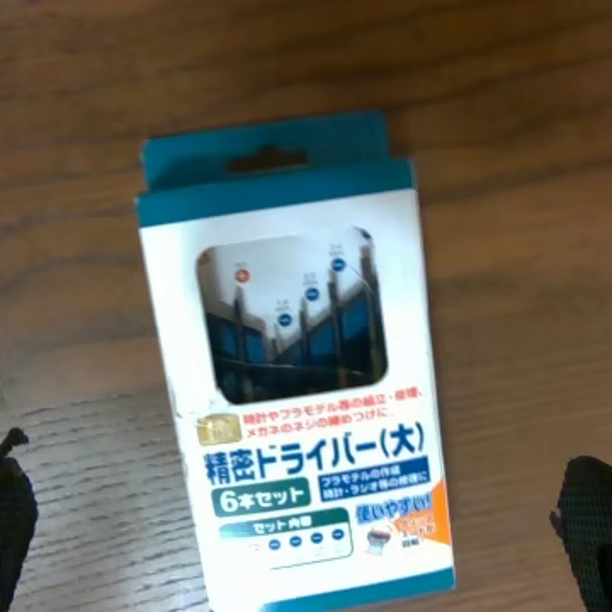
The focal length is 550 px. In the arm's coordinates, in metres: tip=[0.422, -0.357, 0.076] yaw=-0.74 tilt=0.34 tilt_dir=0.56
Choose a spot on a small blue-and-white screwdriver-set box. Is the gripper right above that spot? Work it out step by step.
Small blue-and-white screwdriver-set box: pixel (279, 213)
Where the gripper would land: (270, 407)
Error right in the image ≈ 0.002 m
Error up in the image ≈ 0.054 m
Image right, in the arm's axes = (cos(yaw), sin(yaw)) = (cos(-0.74), sin(-0.74)) = (0.738, -0.674)
Image up, in the arm's axes = (-sin(yaw), cos(yaw)) = (0.674, 0.738)
Move = error right * image right + error up * image up = 0.002 * (0.738, -0.674) + 0.054 * (0.674, 0.738) = (0.038, 0.039) m
Goal = tip + move = (0.422, -0.357) + (0.038, 0.039) = (0.460, -0.318) m
Length of the move = sqrt(0.038^2 + 0.039^2) = 0.054 m
Lined up (within 0.02 m)? 0.054 >= 0.02, so no
